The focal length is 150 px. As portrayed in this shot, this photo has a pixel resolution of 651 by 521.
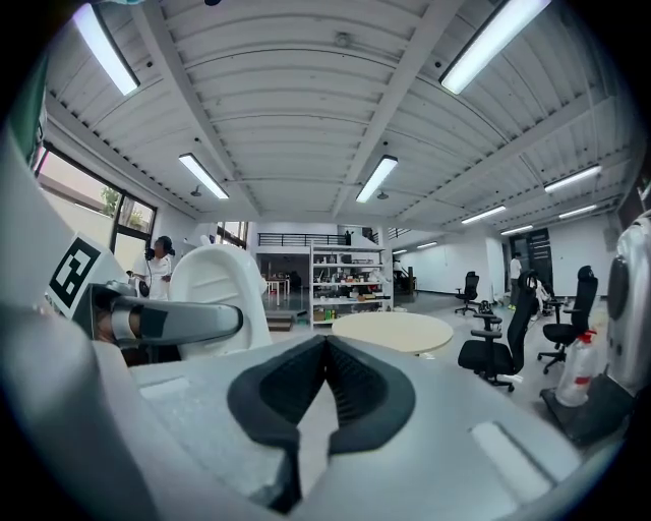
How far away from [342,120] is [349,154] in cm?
58.4

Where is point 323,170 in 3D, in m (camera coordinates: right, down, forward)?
(-0.071, -1.481, 2.303)

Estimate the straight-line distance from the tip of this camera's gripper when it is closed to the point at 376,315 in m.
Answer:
1.610

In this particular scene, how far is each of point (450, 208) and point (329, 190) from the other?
3.182 metres

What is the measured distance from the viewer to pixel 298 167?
2.212 meters

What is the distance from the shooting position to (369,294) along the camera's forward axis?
11.517 feet

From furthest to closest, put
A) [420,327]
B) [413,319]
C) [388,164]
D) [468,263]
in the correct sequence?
[468,263], [388,164], [413,319], [420,327]

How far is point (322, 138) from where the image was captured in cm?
165.0

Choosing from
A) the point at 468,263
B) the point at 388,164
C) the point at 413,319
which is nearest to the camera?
the point at 413,319

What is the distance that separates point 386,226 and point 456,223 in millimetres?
2446

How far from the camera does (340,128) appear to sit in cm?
148.7

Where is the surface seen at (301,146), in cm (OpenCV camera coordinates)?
(-35.8, -153.6, 175.7)

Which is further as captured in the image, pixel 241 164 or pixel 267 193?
pixel 267 193

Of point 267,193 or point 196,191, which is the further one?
point 267,193

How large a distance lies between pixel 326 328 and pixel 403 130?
12.124 ft

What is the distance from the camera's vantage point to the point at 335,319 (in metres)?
3.320

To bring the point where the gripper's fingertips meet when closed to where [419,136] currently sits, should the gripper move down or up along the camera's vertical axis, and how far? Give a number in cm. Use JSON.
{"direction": "up", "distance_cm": 163.5}

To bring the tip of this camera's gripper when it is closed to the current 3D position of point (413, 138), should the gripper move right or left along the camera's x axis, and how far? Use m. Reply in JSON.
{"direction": "right", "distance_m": 1.108}

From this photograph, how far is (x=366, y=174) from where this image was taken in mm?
2395

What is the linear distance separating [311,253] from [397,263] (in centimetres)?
432.1

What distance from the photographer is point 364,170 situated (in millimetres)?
2287

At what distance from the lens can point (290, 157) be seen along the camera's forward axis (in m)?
1.962

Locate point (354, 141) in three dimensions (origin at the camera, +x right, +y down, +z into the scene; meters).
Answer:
(0.341, -1.545, 1.688)

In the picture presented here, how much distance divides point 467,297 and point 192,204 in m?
7.700

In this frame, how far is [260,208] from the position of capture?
3.578 meters

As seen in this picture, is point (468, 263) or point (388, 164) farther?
point (468, 263)

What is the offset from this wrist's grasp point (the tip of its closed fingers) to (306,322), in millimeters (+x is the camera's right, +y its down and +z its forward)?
(-513, 1432, 3408)
